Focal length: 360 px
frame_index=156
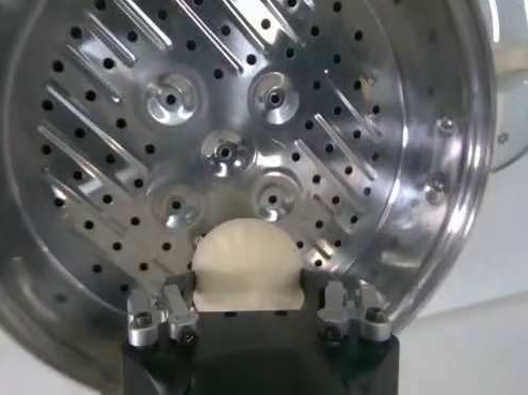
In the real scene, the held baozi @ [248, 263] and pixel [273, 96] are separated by 11.6 centimetres, point to point.
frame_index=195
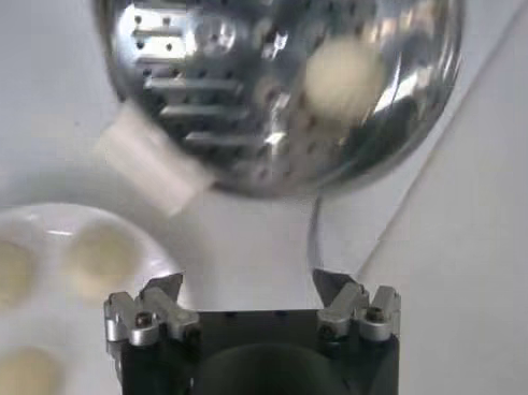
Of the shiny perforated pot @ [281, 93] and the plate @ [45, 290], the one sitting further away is the plate.
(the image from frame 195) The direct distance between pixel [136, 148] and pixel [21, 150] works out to 24.7 centimetres.
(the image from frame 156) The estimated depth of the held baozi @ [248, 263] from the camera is 23.3 centimetres.
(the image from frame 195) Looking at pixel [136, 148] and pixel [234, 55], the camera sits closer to pixel [136, 148].
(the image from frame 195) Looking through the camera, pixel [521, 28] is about 62.0 centimetres away.
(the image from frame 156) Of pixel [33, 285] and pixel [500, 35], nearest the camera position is pixel [33, 285].
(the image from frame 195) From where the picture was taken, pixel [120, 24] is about 29.0 centimetres away.
